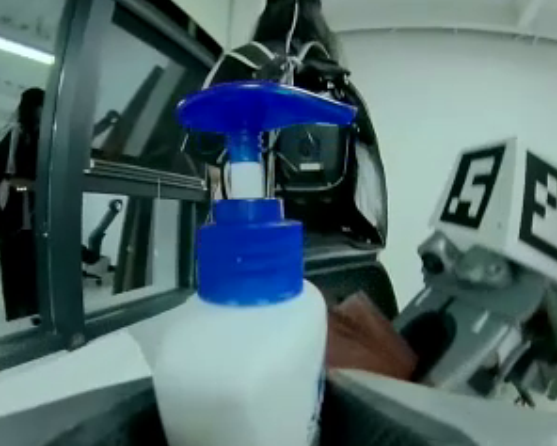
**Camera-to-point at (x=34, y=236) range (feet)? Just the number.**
2.8

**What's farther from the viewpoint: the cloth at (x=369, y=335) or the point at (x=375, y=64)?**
point at (x=375, y=64)

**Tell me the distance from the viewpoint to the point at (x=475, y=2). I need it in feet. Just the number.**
6.0

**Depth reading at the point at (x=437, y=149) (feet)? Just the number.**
7.2

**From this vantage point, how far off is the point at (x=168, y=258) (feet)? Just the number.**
5.7

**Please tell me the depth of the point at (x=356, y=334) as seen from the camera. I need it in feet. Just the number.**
0.6

